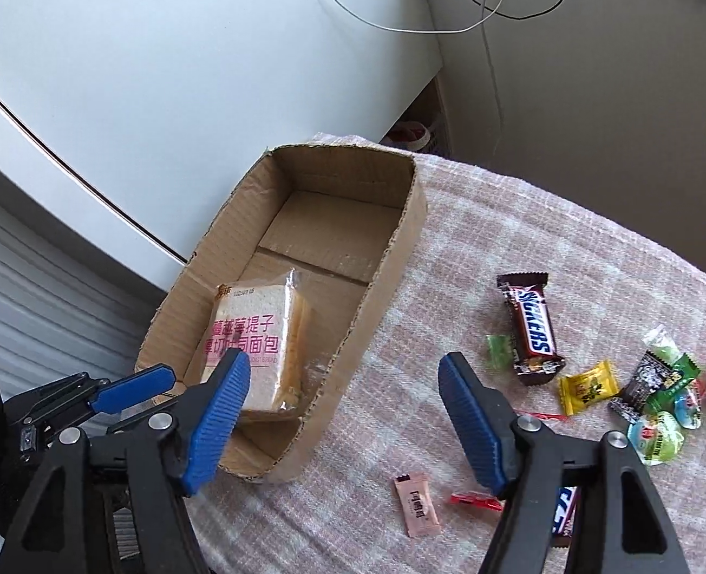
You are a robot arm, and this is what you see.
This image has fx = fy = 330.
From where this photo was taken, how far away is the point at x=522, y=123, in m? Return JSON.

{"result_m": 0.561}

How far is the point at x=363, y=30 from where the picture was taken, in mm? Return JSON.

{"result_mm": 386}

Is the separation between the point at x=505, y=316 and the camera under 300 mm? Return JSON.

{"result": true}

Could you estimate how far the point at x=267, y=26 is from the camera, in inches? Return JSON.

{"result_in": 11.1}

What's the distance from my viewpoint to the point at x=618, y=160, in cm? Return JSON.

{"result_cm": 46.2}

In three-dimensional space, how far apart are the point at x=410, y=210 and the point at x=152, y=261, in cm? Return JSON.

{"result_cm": 26.8}

